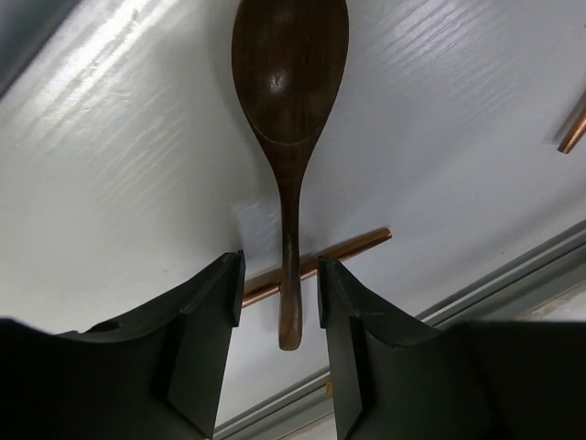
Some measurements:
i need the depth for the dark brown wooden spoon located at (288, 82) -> 3.9 in
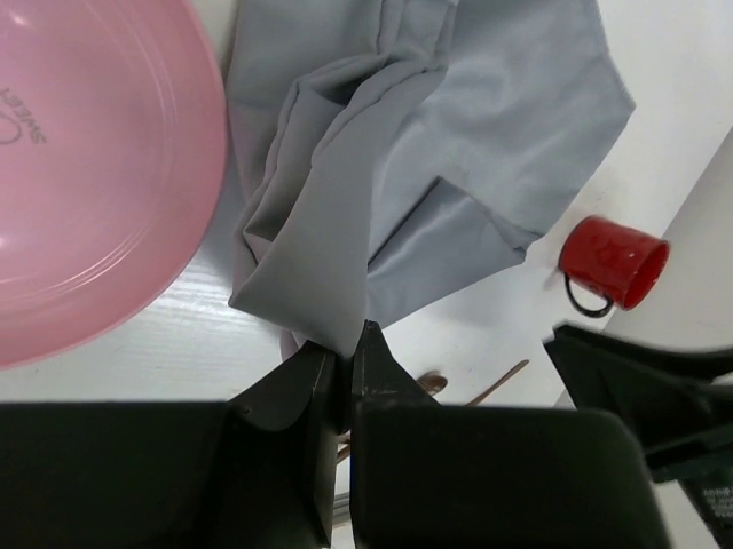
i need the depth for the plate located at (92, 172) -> 7.9 in
